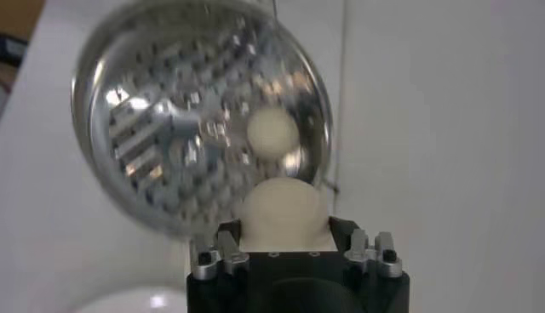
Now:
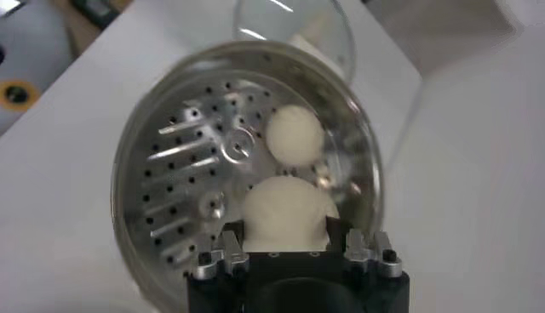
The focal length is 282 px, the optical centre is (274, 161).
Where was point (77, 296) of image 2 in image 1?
[110, 281]
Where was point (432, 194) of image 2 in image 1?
[384, 86]
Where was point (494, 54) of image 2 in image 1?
out of view
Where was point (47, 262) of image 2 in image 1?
[71, 262]
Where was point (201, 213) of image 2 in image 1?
[176, 163]
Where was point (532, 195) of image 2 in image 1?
[458, 46]
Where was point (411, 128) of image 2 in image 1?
[350, 40]
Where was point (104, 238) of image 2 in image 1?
[111, 227]
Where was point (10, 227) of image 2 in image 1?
[26, 245]
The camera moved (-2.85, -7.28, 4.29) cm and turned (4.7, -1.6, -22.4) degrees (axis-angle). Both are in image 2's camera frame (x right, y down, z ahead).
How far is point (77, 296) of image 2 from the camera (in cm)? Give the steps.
Same point in image 1: (110, 281)
Lens distortion: small
With the camera's turn undone = (110, 281) rotated by (-4.7, 1.6, 22.4) degrees = (78, 234)
Parallax in y = 234 - 296 = -62 px
Pixels from centre = 234 - 161 = 73 px
Depth = (focal length * move down - pixels from centre * move ahead) / parallax = (282 * (-7.28) - 73 * 4.29) / (-62) = (-2052.96 - 313.17) / (-62) = -2366.13 / (-62) = 38.2 cm
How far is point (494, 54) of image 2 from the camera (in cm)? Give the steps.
Same point in image 1: out of view, so can't triangulate
Depth: about 62.9 cm
